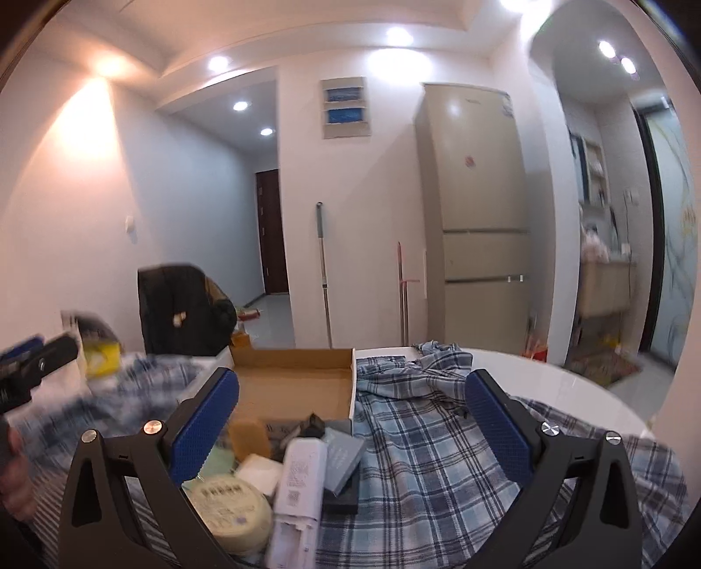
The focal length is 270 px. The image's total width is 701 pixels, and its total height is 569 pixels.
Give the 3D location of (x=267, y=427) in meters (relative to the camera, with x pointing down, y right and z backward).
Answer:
(0.164, -0.099, -0.287)

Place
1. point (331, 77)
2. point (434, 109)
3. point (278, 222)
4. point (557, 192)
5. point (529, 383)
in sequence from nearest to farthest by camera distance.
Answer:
point (529, 383), point (434, 109), point (557, 192), point (331, 77), point (278, 222)

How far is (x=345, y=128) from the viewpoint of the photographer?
158.9cm

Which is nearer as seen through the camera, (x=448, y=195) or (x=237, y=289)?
(x=448, y=195)

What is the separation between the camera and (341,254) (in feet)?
5.813

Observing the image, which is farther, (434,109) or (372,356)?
(434,109)

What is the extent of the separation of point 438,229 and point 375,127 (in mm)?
880

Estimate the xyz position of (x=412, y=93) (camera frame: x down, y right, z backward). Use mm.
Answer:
(-1421, 447, -1496)

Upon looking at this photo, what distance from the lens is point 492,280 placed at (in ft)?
4.134

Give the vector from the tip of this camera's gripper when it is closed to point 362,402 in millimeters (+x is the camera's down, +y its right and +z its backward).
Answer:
(127, 18, -246)

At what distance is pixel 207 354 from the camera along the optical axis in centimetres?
142.2

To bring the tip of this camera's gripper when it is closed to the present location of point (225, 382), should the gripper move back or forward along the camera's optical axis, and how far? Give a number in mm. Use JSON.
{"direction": "back", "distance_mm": 33}

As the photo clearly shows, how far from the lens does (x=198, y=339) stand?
4.539 feet

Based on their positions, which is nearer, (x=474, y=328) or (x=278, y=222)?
(x=474, y=328)

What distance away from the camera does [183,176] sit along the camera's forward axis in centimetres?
225.9

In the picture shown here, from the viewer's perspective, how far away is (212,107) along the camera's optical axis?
205.2 cm

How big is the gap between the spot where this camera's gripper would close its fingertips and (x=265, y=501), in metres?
0.160

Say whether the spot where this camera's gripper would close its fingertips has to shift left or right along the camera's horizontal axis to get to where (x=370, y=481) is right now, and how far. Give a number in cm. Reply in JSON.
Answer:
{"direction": "right", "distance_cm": 2.1}

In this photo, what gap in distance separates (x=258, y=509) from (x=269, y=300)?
13.859ft

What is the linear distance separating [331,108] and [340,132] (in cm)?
21.0

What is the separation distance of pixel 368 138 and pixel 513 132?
943 mm

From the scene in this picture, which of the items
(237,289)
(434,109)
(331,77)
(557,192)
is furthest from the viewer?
(237,289)

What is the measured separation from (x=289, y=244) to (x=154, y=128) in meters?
1.835

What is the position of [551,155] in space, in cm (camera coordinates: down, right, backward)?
(-83.2, 122.5, -112.8)

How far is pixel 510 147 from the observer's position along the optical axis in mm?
1087

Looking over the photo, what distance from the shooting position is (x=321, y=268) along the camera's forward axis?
1.798 metres

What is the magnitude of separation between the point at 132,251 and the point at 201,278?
884 mm
